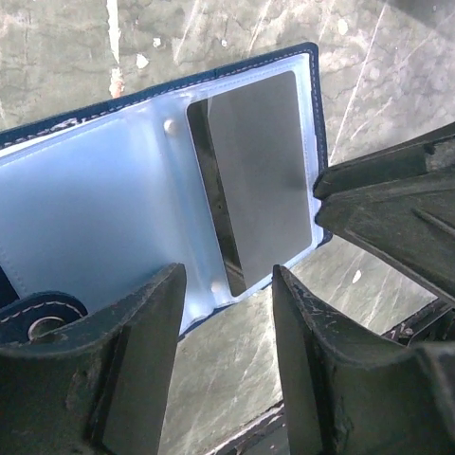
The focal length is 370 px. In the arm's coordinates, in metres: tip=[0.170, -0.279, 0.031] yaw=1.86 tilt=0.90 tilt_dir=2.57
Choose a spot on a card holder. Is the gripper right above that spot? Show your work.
Card holder: at (81, 199)
Where the gripper would land: (223, 266)
Offset right in the picture: about -0.052 m
Offset up in the picture: about 0.037 m
Picture right, in the arm's axes = (cos(yaw), sin(yaw)) = (cos(1.86), sin(1.86)) = (-0.285, 0.958)
Picture up, in the arm's axes = (-sin(yaw), cos(yaw)) = (-0.958, -0.285)
Move = offset right * picture right + offset up * picture up = -0.052 * (-0.285, 0.958) + 0.037 * (-0.958, -0.285) = (-0.021, -0.060) m
Target = tip + move = (0.170, -0.279) + (-0.021, -0.060) = (0.149, -0.339) m
Distance to move = sqrt((-0.021)^2 + (-0.060)^2) = 0.064 m
Lined up (within 0.02 m)? 0.064 >= 0.02, so no
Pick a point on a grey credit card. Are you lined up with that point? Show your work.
Grey credit card: at (257, 171)
Where the gripper would land: (223, 266)
Offset right in the picture: about 0.017 m
Offset up in the picture: about 0.039 m
Picture right, in the arm's axes = (cos(yaw), sin(yaw)) = (cos(1.86), sin(1.86)) = (-0.285, 0.958)
Picture up, in the arm's axes = (-sin(yaw), cos(yaw)) = (-0.958, -0.285)
Move = offset right * picture right + offset up * picture up = 0.017 * (-0.285, 0.958) + 0.039 * (-0.958, -0.285) = (-0.042, 0.005) m
Target = tip + move = (0.170, -0.279) + (-0.042, 0.005) = (0.128, -0.274) m
Distance to move = sqrt((-0.042)^2 + 0.005^2) = 0.042 m
Lined up (within 0.02 m)? 0.042 >= 0.02, so no
